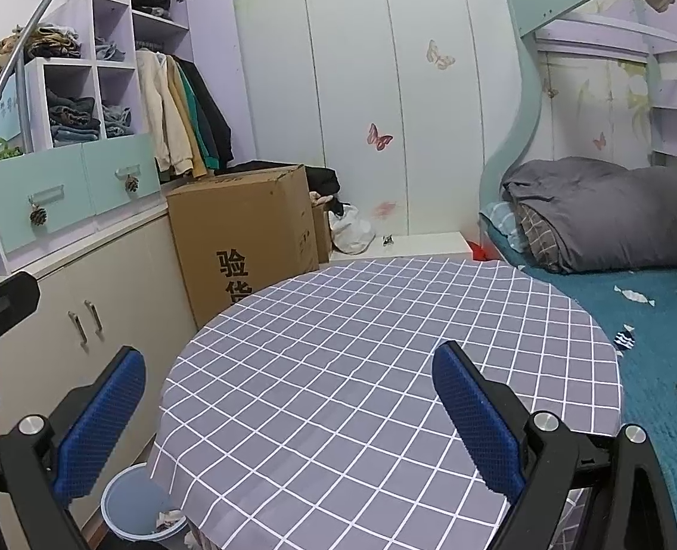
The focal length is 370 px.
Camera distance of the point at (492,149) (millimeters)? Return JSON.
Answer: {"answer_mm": 1605}
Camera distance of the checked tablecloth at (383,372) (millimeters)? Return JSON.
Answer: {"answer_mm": 394}
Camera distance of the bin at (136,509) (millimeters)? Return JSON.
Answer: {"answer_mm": 711}
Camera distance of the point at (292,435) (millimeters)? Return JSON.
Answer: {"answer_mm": 316}
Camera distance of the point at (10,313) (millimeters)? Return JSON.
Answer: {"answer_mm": 96}
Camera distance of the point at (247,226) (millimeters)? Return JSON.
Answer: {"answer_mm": 1152}
